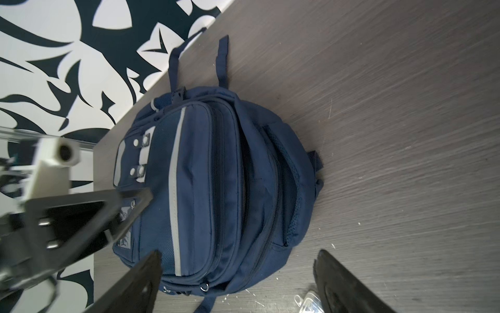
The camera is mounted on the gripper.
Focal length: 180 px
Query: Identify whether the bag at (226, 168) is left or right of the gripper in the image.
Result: Left.
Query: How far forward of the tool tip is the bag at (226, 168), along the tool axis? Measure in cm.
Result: 12.4 cm.
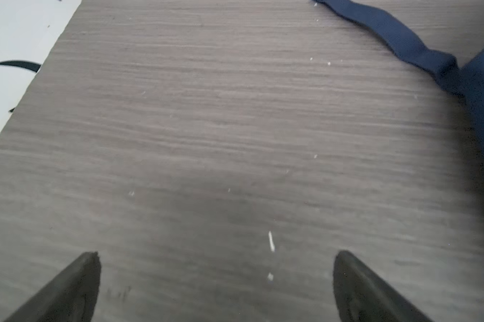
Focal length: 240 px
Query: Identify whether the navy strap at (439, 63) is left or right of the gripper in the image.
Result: Right.
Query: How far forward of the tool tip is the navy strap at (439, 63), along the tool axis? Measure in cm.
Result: 12.5 cm.
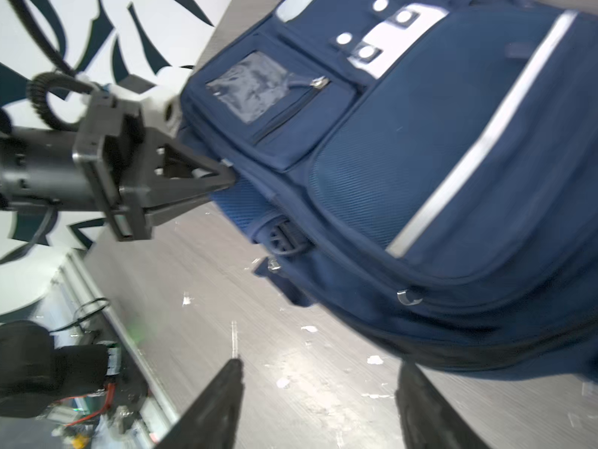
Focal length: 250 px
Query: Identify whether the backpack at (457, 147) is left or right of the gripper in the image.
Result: Right.
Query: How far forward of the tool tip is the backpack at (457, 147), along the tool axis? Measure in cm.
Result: 11.1 cm.
